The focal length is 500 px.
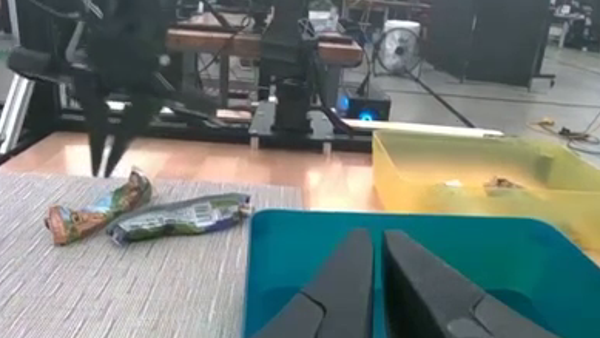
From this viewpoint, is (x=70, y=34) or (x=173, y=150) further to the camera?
(x=173, y=150)

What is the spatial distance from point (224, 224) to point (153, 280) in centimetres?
10.7

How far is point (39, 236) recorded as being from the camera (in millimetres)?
469

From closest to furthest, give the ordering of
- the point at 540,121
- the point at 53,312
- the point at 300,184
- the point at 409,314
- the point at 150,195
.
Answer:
the point at 409,314 → the point at 53,312 → the point at 150,195 → the point at 300,184 → the point at 540,121

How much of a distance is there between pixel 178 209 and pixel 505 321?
456 mm

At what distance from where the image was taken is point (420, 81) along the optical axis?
450.9 cm

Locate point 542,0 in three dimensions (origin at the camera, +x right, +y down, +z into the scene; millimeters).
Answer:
(2149, -1492, 4299)

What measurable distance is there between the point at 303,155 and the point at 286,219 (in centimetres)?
33.7

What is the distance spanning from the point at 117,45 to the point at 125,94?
47 millimetres

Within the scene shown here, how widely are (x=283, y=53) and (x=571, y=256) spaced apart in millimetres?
461

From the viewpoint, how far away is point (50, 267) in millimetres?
422

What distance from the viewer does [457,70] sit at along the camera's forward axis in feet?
15.176

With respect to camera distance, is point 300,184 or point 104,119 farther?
point 300,184

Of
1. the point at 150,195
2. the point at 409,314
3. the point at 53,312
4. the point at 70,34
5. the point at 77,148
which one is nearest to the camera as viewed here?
the point at 409,314

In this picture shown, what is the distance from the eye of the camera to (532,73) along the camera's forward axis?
452.2 cm

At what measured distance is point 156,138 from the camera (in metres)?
0.755

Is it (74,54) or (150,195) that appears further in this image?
(150,195)

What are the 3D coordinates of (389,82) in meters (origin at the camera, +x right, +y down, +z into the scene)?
(0.814, -0.780, 4.489)

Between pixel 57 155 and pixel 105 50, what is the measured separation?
0.284 metres

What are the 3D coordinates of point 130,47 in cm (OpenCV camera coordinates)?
(-14.5, -10.5, 44.1)

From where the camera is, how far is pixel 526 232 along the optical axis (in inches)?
16.20

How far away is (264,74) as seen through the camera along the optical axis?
72.1 centimetres

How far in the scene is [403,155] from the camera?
2.167ft
